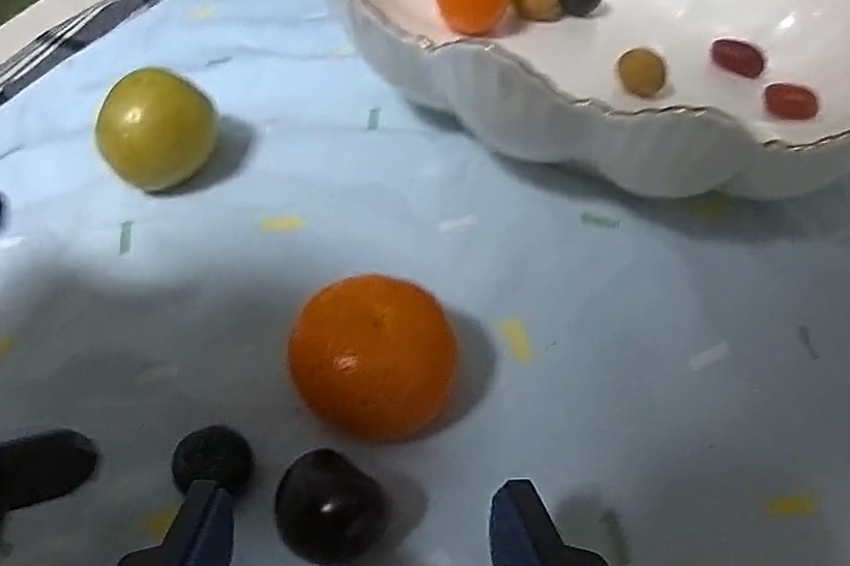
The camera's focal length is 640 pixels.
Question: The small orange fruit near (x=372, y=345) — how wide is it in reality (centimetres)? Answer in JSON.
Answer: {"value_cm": 4.3}

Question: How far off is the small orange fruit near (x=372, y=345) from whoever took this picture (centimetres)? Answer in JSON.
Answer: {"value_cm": 15.5}

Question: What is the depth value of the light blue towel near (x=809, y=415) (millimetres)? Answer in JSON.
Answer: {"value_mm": 164}

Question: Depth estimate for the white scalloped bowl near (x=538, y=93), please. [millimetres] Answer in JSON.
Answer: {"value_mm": 166}

